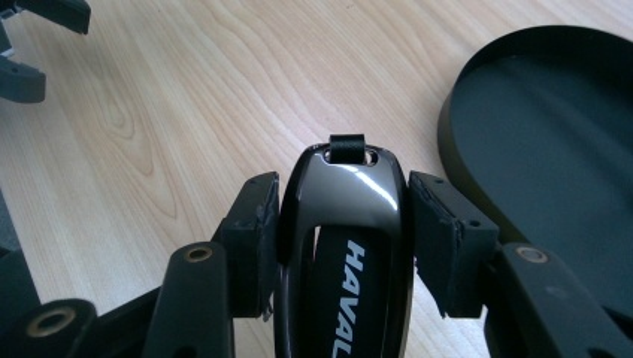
(1) Is pixel column 438, row 24 or the glossy black car key fob at column 344, row 230 the nearer one?
[a] pixel column 438, row 24
[b] the glossy black car key fob at column 344, row 230
Solution: [b]
(2) At what distance from the camera does pixel column 214, row 155 appear?
[a] 15.5 cm
[b] 23.7 cm
[c] 10.1 cm
[d] 36.3 cm
Solution: [b]
(3) Range to pixel column 42, row 185?
[a] 23.7 cm
[b] 11.8 cm
[c] 5.9 cm
[d] 47.7 cm
Solution: [a]
(4) Pixel column 66, row 223 vs pixel column 390, row 275, which is nearer the lens?
[a] pixel column 390, row 275
[b] pixel column 66, row 223
Solution: [a]
